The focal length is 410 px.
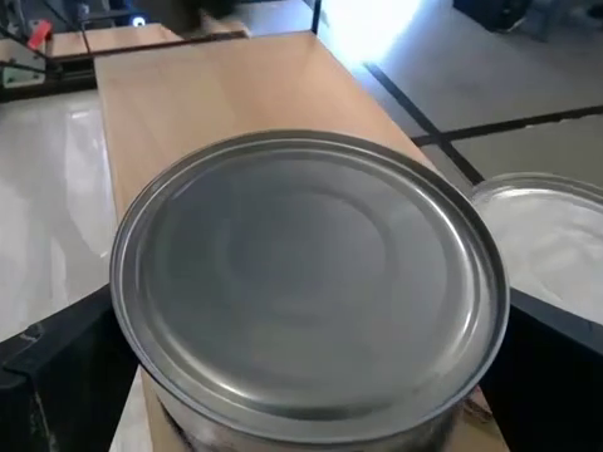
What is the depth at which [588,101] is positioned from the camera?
228.8 cm

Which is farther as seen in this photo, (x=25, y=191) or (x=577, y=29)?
(x=577, y=29)

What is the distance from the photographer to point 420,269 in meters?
0.092

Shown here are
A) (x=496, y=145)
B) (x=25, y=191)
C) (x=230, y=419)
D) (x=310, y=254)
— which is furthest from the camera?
(x=496, y=145)

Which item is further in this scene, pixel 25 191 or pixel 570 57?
pixel 570 57

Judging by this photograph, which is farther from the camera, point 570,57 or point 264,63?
point 570,57

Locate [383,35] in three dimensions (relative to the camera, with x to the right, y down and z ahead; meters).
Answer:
(0.515, -1.203, 2.628)

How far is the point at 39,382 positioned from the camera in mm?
58

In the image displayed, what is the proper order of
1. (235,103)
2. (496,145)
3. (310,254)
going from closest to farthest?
(310,254), (235,103), (496,145)

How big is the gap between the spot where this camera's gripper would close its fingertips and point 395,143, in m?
0.196

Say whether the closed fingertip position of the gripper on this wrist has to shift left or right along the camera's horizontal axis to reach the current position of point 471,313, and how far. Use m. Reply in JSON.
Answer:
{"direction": "right", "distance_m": 0.032}

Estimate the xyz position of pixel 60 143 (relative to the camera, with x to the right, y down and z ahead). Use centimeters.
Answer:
(-28.7, -9.8, 46.8)

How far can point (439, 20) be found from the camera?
285.4 cm

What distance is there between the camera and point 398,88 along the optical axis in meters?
2.215

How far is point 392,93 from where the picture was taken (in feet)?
7.122

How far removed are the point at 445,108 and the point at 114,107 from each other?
2.085 meters

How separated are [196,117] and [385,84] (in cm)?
211.6

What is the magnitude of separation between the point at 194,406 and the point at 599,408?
66 millimetres

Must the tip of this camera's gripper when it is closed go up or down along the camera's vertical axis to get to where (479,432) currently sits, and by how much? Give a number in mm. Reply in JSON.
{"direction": "down", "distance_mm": 62}

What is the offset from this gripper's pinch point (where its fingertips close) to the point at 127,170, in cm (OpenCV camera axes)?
(-11.0, -5.3, 13.6)

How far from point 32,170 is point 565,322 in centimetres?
50.6

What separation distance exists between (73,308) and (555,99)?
8.825 ft

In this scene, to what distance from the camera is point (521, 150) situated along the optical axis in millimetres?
1946

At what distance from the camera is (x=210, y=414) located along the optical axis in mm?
70

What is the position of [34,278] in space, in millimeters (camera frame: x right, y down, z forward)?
(-239, 47, 349)

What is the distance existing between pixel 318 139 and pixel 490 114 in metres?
2.278

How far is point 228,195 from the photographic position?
0.334ft
